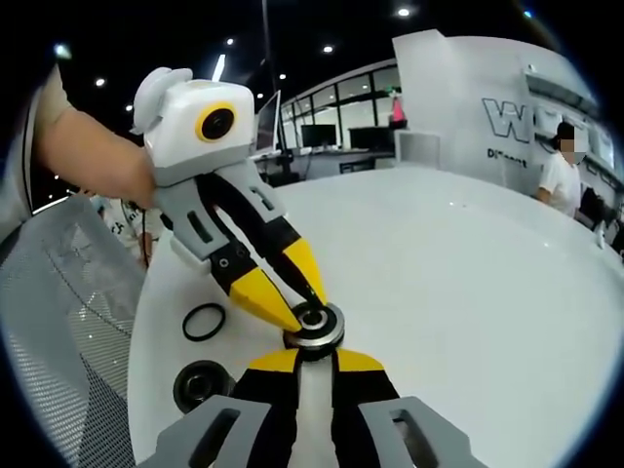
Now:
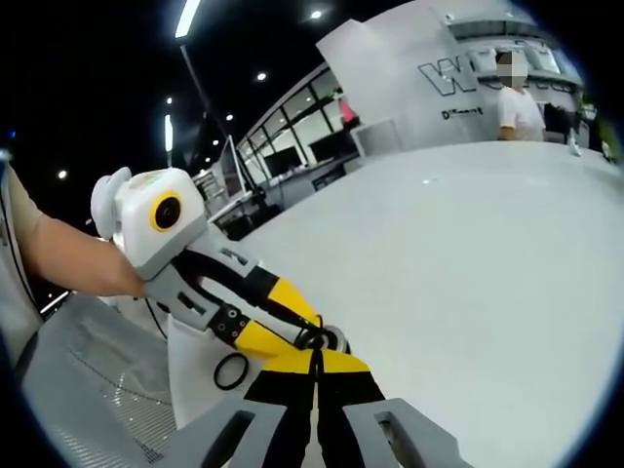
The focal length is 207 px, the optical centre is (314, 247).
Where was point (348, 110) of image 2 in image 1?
[399, 111]
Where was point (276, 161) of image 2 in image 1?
[312, 133]
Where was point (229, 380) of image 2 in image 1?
[200, 332]
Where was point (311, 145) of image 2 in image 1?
[351, 130]
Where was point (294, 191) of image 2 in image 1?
[320, 167]
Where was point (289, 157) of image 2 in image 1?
[326, 133]
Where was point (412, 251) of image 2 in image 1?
[429, 264]
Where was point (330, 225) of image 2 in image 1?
[350, 209]
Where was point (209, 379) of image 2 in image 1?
[177, 324]
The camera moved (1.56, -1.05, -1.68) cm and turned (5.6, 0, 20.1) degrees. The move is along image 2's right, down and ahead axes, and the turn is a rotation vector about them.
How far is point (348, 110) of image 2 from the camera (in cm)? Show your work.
Match in image 1: (399, 111)
Lens distortion: too large to triangulate
Estimated depth ≈ 198.0 cm
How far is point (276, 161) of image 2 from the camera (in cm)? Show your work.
Match in image 1: (312, 133)
Lens distortion: too large to triangulate
Estimated depth ≈ 238.0 cm
